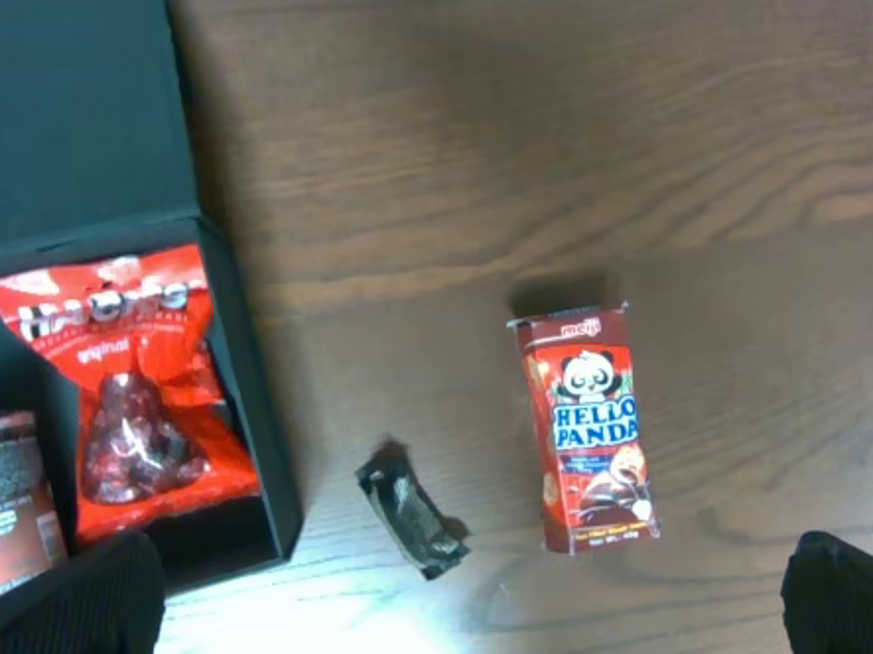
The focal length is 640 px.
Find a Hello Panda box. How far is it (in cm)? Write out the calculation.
Pixel: (576, 345)
Opposite edges: (567, 313), (606, 546)
Apparent span = √((606 − 567)² + (546 − 313)²) = 236 px
Actual span ≈ 14.1 cm
Depth = focal length × actual span ÷ apparent span = 640 × 14.1 ÷ 236 = 38.2 cm
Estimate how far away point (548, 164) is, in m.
0.429
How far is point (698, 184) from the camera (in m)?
0.445
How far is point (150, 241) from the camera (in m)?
0.328
